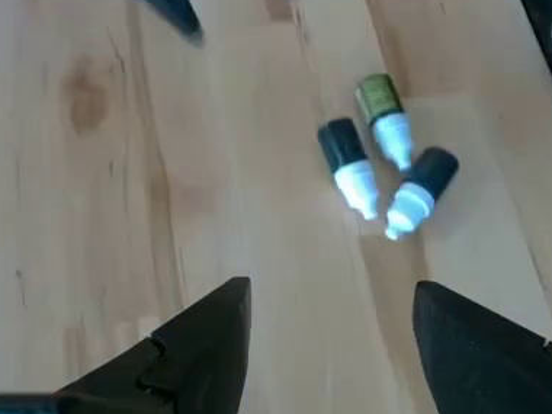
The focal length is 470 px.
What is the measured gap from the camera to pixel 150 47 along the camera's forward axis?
251mm

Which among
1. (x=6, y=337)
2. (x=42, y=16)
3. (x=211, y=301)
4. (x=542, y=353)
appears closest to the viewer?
(x=542, y=353)

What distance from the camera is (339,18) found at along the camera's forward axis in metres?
0.27

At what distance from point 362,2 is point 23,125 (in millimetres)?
191

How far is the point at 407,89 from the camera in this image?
25.1cm

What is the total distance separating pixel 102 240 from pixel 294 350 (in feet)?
0.32

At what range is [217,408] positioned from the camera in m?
0.07

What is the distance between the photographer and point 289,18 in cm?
26.3

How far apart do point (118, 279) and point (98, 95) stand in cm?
9.5

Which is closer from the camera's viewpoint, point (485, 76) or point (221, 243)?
point (221, 243)

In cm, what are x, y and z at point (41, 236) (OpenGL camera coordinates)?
(-10.4, -1.3, -21.4)

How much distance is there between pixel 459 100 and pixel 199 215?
0.15 metres

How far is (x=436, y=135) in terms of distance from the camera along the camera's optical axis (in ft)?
0.79

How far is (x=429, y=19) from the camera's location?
0.27 meters

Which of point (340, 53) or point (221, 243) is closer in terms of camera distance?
point (221, 243)

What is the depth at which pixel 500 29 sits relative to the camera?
0.882 ft

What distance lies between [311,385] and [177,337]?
13.9cm

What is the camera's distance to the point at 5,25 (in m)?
0.25

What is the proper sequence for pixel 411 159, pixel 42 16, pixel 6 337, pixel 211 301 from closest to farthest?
pixel 211 301 < pixel 6 337 < pixel 411 159 < pixel 42 16

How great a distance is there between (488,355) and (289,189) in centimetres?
16.0

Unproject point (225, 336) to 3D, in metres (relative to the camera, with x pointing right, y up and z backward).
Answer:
(-0.008, -0.021, -0.078)

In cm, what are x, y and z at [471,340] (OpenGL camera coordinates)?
(3.3, -2.3, -7.8)

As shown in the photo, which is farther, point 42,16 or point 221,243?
point 42,16
